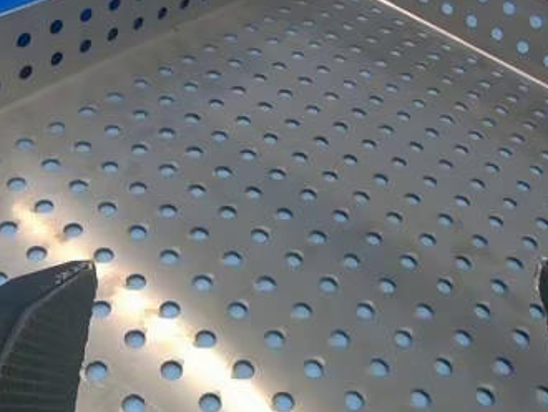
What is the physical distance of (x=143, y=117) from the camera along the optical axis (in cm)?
28.5

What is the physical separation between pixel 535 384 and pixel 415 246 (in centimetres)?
6.5

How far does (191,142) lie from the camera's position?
0.908ft

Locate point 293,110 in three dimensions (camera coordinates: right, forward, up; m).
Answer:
(0.009, 0.305, 0.044)

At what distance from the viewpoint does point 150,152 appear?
0.879 ft

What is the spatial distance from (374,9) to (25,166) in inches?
8.98

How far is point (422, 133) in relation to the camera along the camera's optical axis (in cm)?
31.3

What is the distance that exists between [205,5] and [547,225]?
198mm

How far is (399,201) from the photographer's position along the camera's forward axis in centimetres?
27.6

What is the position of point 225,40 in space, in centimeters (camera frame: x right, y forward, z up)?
(-2.5, 33.5, 8.4)

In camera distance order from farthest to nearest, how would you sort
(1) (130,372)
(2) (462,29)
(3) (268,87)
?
(2) (462,29)
(3) (268,87)
(1) (130,372)

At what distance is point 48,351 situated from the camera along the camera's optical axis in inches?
3.22

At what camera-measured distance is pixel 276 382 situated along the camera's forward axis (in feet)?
0.68

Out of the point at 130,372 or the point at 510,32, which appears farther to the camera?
the point at 510,32

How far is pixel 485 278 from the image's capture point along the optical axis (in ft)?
0.84

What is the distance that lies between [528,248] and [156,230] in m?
0.15

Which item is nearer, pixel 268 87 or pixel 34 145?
pixel 34 145

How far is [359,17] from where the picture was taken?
37.7 cm

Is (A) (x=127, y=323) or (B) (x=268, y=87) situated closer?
(A) (x=127, y=323)

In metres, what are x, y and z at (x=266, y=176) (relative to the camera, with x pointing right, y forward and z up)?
(-0.003, 0.271, 0.012)

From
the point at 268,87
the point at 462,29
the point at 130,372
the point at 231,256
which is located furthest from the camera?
the point at 462,29

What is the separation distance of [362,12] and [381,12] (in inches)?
0.46

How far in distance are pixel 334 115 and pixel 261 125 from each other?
3.8 cm
